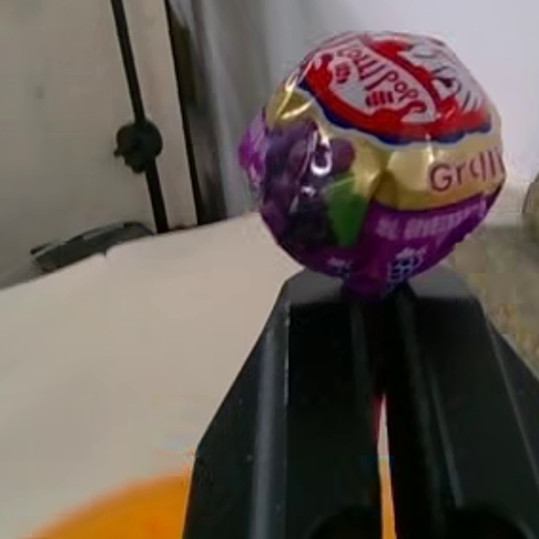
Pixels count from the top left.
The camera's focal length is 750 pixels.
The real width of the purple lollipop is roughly 2.7 cm.
